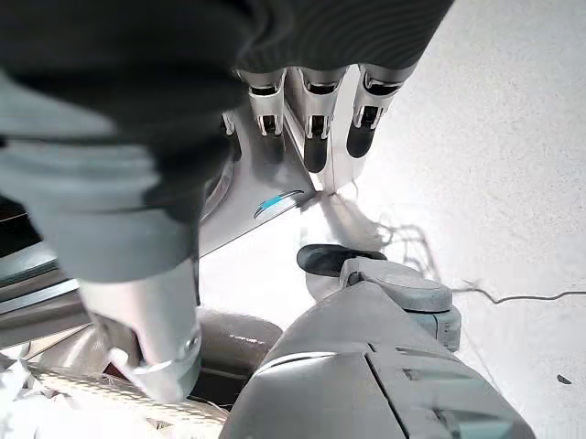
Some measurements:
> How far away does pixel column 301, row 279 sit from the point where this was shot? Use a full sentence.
Seen from the camera, pixel column 301, row 279 lies at a depth of 0.649 m.
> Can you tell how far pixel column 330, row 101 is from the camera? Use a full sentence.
From the viewpoint of this photo, pixel column 330, row 101 is 0.153 m away.
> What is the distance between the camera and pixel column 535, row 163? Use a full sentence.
The estimated depth of pixel column 535, row 163 from the camera is 0.590 m.
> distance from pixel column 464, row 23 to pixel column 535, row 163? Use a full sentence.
Measured point to point, pixel column 464, row 23 and pixel column 535, row 163 are 0.355 m apart.
